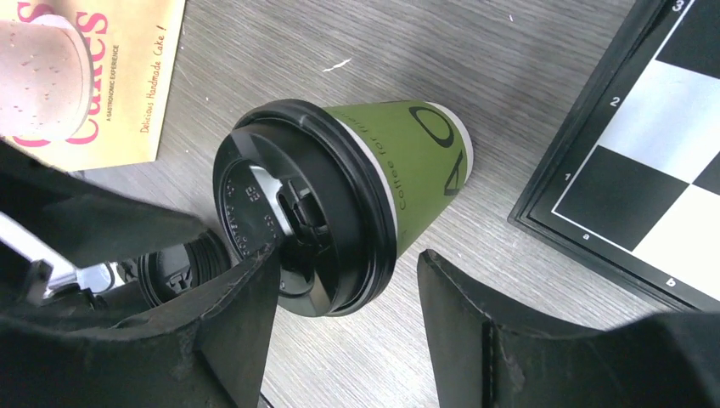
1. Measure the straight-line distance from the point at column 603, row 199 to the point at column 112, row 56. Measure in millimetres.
382
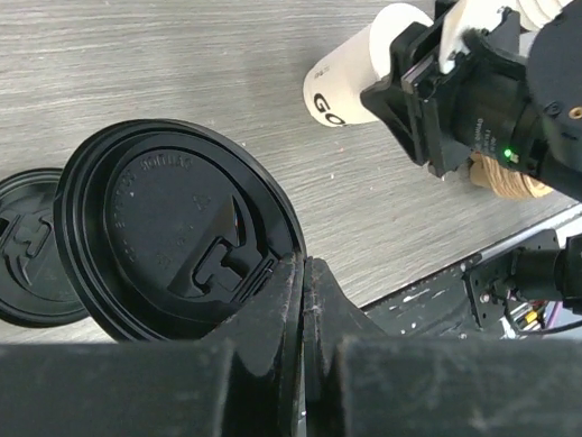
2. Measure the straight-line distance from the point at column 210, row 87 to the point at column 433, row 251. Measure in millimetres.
295
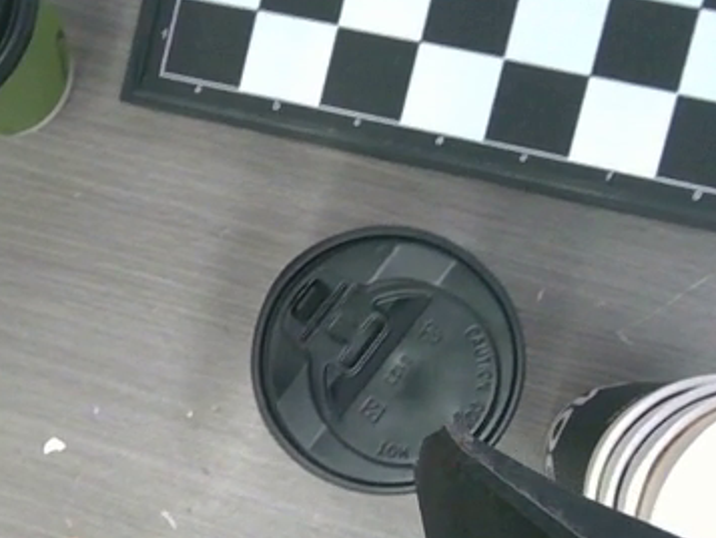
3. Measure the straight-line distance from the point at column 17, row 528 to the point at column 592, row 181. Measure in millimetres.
304
